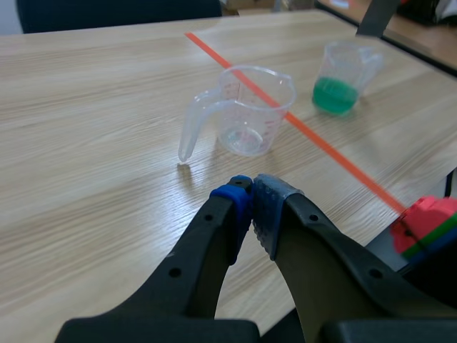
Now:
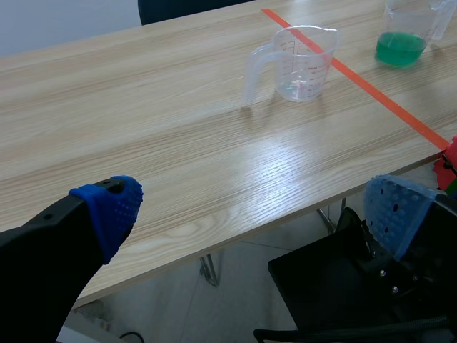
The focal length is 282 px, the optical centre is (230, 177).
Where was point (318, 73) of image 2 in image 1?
[272, 127]
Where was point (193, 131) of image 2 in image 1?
[113, 204]
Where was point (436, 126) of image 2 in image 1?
[387, 185]
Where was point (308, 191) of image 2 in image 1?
[281, 287]
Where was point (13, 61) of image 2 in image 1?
out of view
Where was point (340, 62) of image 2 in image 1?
hidden
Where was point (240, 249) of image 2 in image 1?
hidden
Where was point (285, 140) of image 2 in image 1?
hidden
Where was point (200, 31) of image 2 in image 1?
[110, 52]
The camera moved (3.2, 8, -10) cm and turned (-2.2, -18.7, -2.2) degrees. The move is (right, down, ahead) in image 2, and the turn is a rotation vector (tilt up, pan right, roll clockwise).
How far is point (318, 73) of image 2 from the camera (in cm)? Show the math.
Same point in image 1: (272, 127)
Lens distortion: small
Corrected for the turn = (272, 127) rotated by (2.2, 18.7, 2.2) degrees = (378, 113)
Shift in x = 378 - 318 = 60 px
Pixels from centre = 378 - 230 = 148 px
Depth = (focal length * move right - pixels from centre * move ahead) / shift = (282 * 3.2 - 148 * (-10)) / 60 = (902.4 - (-1480)) / 60 = 2382.4 / 60 = 39.7 cm
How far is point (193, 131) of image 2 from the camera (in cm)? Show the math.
Same point in image 1: (113, 204)
Lens distortion: small
Corrected for the turn = (113, 204) rotated by (2.2, 18.7, 2.2) degrees = (211, 189)
Shift in y = 189 - 131 = 58 px
Pixels from centre = 189 - 177 = 12 px
Depth = (focal length * move down - pixels from centre * move ahead) / shift = (282 * 8 - 12 * (-10)) / 58 = (2256 - (-120)) / 58 = 2376 / 58 = 41.0 cm
